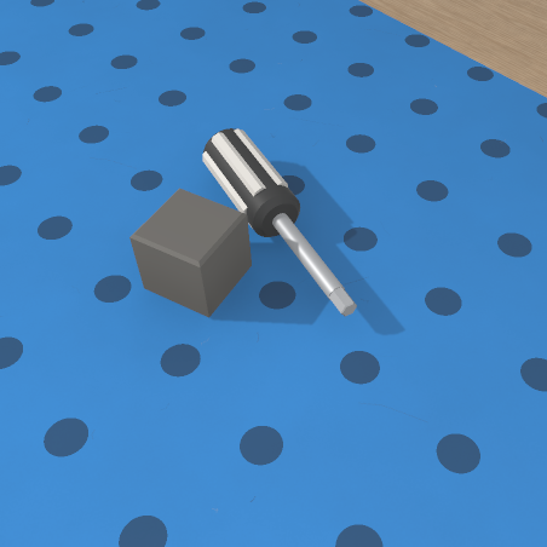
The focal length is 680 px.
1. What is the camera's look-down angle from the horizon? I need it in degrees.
Around 48 deg
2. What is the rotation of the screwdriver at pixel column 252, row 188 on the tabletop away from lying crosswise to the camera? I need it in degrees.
Around 63 deg
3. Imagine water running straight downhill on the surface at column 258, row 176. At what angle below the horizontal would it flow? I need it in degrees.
Around 7 deg
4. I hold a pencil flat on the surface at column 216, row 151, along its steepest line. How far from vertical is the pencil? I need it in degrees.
Around 37 deg
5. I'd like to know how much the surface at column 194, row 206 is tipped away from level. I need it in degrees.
Around 0 deg
